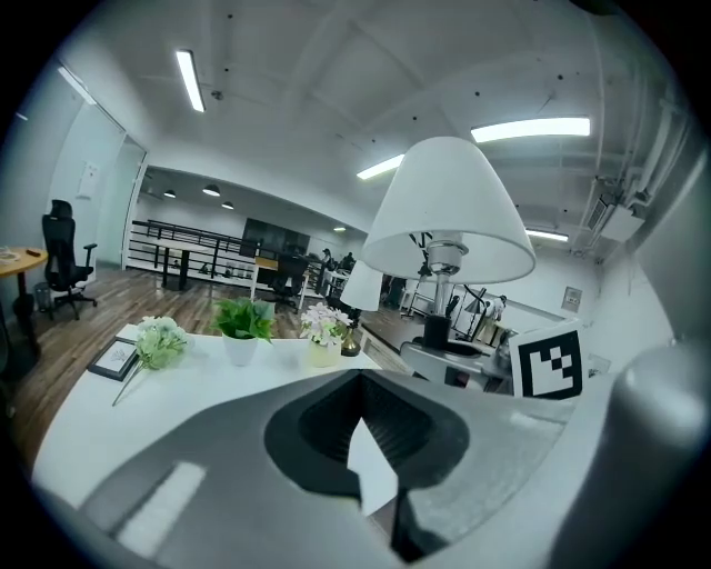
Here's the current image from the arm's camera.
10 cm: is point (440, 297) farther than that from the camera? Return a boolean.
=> True
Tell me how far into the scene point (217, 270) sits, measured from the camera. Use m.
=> About 2.967 m.
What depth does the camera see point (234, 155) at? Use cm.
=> About 223.1 cm.
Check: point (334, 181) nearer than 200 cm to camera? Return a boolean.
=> False
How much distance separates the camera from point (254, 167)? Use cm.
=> About 252.2 cm.
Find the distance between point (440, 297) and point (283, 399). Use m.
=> About 0.196 m.
